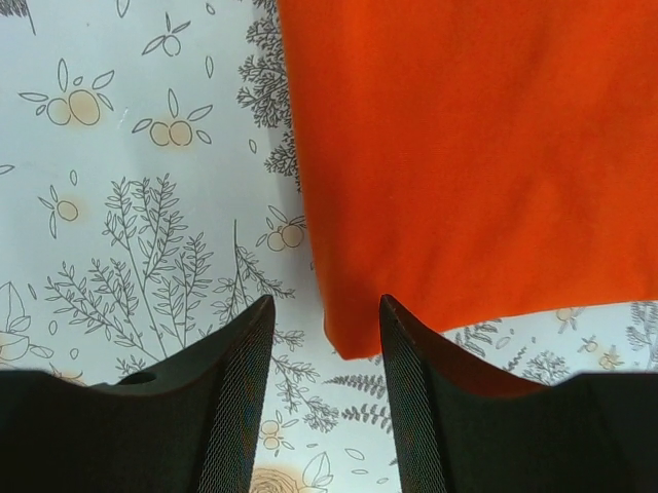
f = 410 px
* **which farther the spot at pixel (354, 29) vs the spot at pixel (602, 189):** The spot at pixel (602, 189).
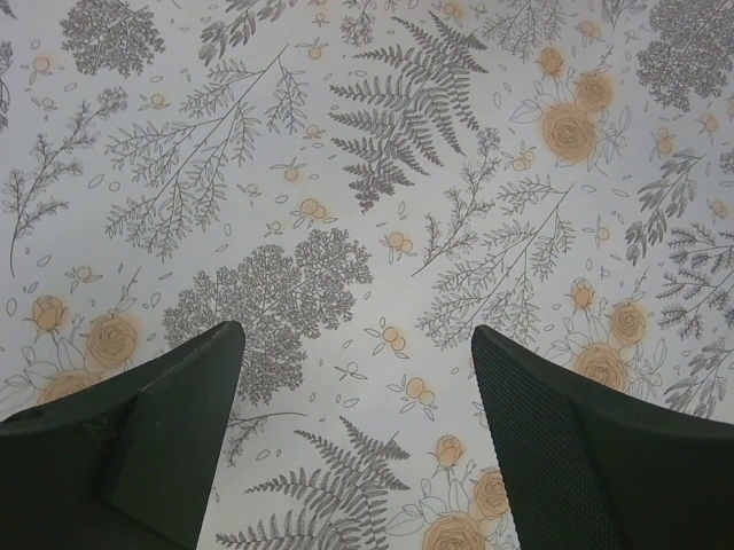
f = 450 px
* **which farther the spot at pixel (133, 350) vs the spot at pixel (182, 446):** The spot at pixel (133, 350).
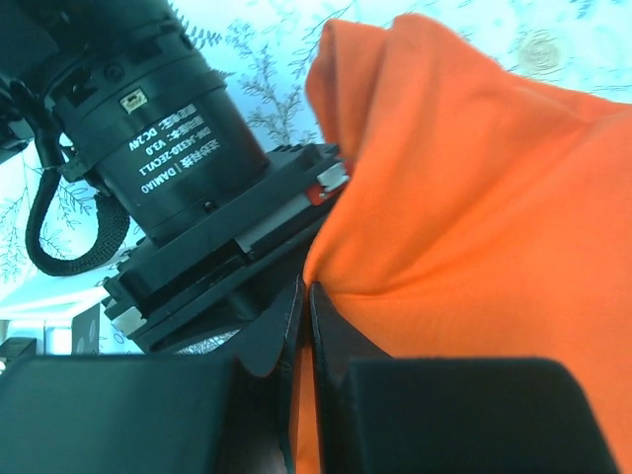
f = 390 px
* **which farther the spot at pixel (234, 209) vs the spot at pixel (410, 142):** The spot at pixel (410, 142).
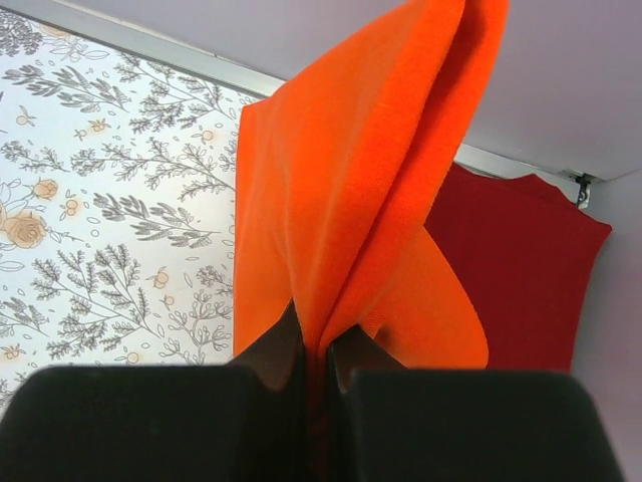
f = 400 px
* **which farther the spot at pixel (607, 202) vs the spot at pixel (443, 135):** The spot at pixel (607, 202).
